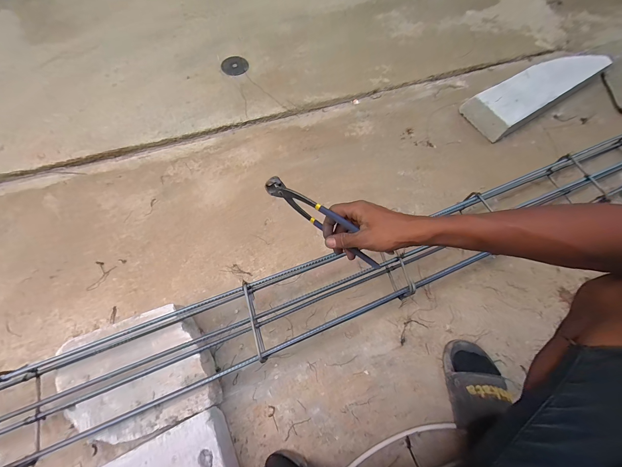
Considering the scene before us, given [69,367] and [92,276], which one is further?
[92,276]

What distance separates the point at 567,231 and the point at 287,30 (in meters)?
1.11

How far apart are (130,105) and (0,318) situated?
0.65 meters

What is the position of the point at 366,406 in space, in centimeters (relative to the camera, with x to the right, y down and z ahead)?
(11.3, 35.4, 54.5)

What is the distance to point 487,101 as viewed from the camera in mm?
780

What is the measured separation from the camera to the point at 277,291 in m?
0.63

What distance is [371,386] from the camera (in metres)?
0.56

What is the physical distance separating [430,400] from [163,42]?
1.43 metres

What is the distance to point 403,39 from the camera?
100.4cm

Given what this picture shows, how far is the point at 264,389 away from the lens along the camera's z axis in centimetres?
54.8

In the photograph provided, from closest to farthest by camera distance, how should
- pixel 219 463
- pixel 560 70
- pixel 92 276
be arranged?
pixel 219 463
pixel 92 276
pixel 560 70

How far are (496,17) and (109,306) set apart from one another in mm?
1714

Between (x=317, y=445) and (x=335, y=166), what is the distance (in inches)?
26.14

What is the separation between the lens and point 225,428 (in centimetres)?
49.3

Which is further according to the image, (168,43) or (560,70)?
(168,43)

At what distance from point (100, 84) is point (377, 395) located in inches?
47.98

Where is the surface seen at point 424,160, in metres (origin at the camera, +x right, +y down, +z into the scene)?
(0.335, -0.214, 0.781)

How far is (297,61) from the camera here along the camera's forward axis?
0.95 metres

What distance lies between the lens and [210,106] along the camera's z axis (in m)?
0.84

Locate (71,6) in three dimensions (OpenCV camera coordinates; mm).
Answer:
(-954, -903, 1058)

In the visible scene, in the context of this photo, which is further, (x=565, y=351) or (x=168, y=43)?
(x=168, y=43)

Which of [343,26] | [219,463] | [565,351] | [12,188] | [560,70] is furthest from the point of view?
[343,26]

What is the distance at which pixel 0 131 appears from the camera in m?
0.79
